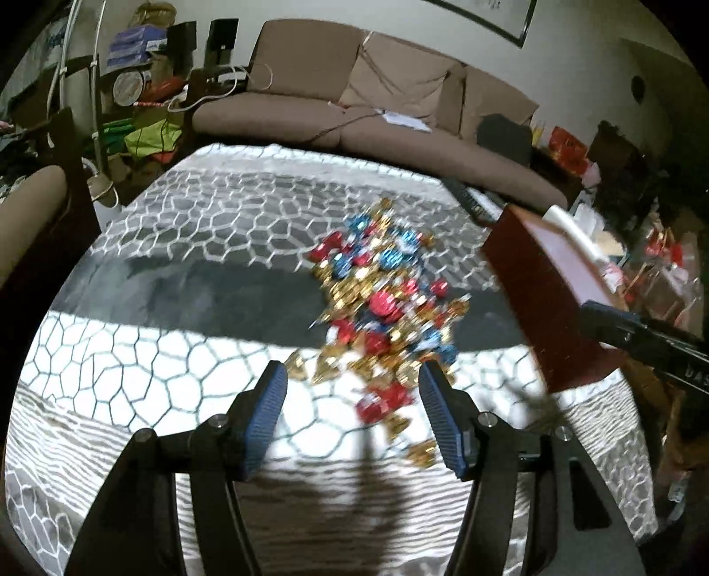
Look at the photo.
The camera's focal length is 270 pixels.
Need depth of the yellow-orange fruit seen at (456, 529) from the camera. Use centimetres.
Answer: I don't see a yellow-orange fruit.
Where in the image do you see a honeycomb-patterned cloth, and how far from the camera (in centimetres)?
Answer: (186, 231), 28.6 cm
